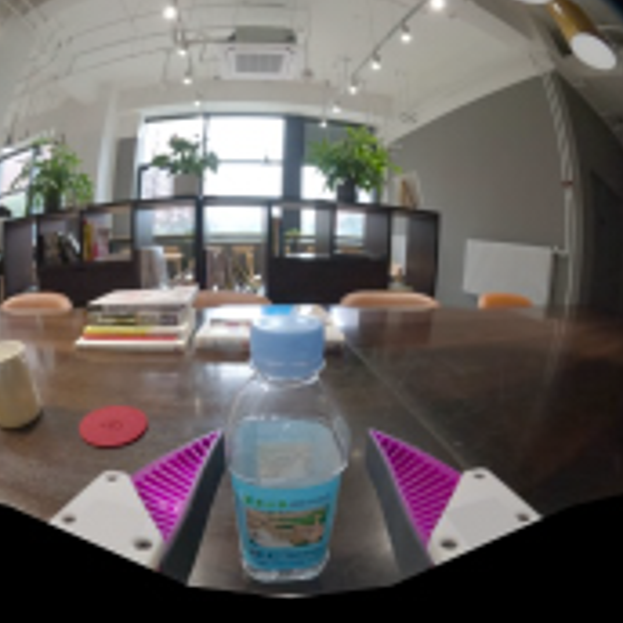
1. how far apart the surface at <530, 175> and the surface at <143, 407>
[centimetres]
Looks like 396.0 cm.
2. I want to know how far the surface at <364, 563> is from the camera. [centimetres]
Its depth is about 16.5 cm.
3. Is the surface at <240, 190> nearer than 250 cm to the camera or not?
nope
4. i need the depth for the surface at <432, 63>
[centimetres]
Approximately 356.9 cm.
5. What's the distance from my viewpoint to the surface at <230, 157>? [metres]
That's 5.590 m.
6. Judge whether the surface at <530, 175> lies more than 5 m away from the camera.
nope
